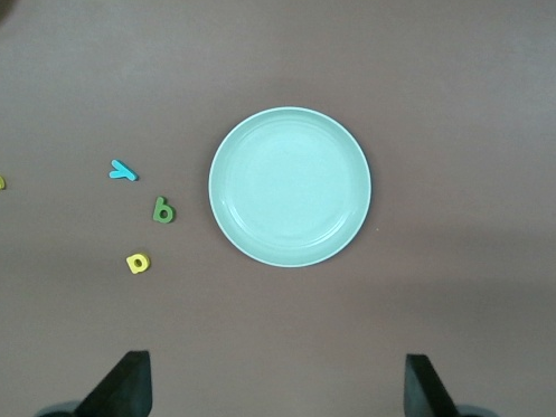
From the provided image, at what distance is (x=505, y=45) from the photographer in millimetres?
500

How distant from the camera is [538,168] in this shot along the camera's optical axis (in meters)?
0.53

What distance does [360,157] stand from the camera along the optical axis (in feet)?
1.70

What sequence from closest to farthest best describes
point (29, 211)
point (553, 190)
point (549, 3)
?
point (549, 3)
point (553, 190)
point (29, 211)

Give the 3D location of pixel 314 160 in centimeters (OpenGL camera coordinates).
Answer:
(4.7, 6.0, -54.2)

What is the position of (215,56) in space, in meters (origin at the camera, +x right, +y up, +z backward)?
(-0.075, 0.185, -0.532)

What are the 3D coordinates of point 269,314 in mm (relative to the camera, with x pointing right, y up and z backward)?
(-11, -145, -593)

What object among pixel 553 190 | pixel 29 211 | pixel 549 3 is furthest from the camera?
pixel 29 211

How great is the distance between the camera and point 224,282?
0.59 m

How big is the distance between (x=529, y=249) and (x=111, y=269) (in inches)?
21.99

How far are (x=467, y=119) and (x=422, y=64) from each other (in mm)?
88

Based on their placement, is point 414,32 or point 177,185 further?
point 177,185

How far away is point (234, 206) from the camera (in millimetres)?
557

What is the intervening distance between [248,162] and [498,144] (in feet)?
1.03

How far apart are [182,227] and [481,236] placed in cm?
39.2

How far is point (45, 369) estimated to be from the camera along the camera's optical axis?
0.64 metres

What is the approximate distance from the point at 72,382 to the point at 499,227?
631 mm

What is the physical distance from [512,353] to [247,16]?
22.31 inches

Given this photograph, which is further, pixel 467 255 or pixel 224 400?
pixel 224 400

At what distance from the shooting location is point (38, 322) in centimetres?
62.3

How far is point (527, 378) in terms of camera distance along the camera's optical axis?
0.58m

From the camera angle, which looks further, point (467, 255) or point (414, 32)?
point (467, 255)

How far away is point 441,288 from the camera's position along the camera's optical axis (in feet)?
1.85
